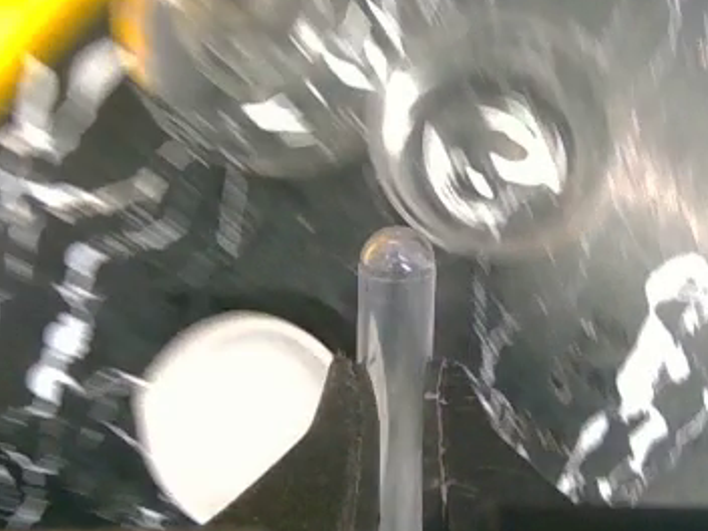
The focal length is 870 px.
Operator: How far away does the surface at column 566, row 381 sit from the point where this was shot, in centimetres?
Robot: 26.4 centimetres
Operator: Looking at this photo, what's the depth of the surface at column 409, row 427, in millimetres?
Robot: 114 millimetres
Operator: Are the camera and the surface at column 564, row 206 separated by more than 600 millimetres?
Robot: no
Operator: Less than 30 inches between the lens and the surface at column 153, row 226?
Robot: yes
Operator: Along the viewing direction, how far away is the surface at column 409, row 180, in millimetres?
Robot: 270 millimetres
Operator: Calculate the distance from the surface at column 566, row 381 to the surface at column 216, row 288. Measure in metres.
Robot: 0.114 metres
